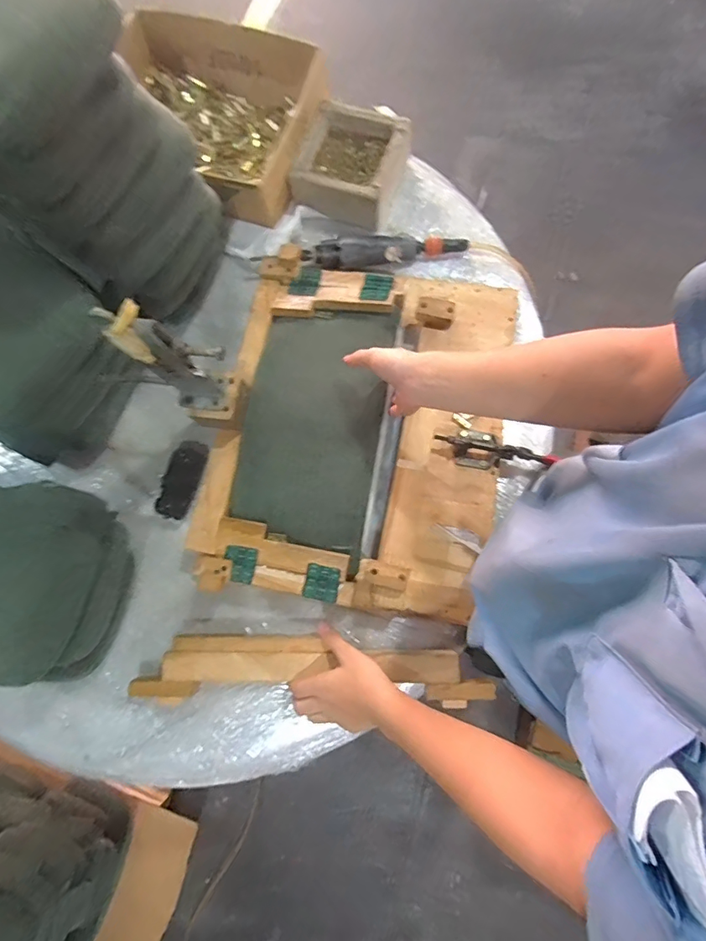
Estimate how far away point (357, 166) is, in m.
0.785
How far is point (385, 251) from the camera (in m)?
0.783
